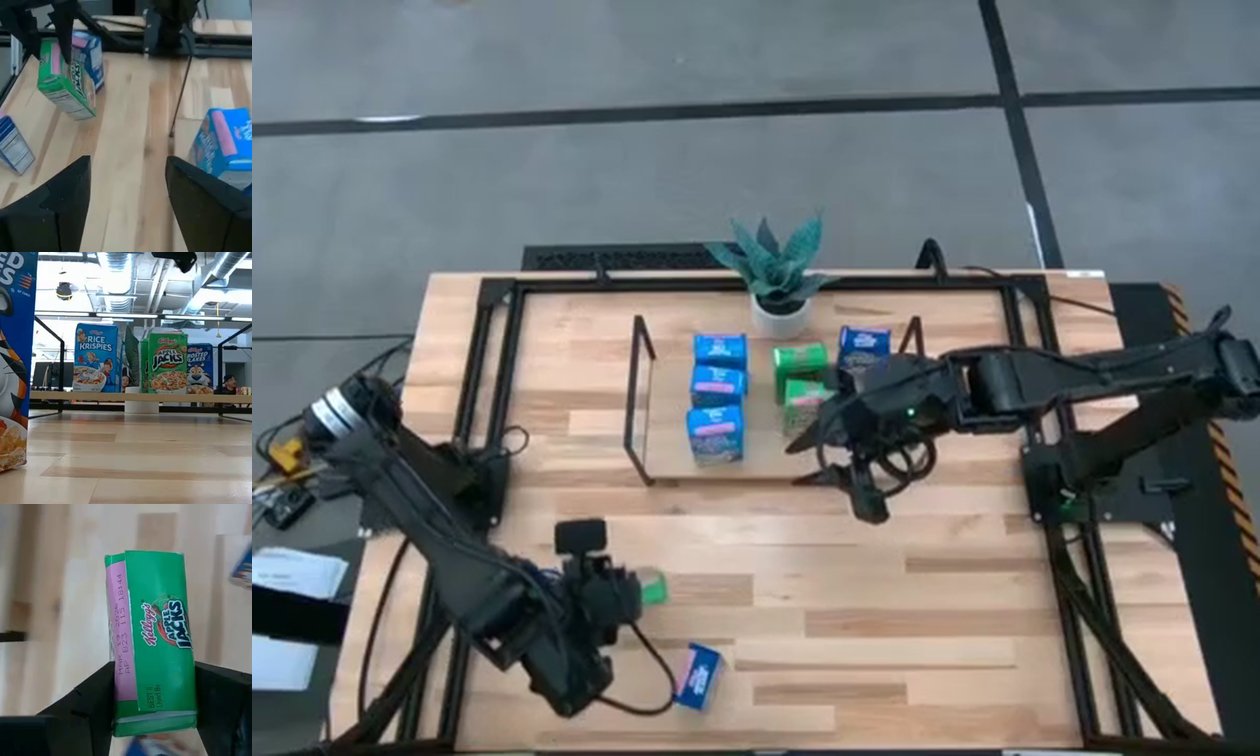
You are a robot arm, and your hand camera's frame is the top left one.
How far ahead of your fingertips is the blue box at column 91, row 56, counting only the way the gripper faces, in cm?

35.1 centimeters

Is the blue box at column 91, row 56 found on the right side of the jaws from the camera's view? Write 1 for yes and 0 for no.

0

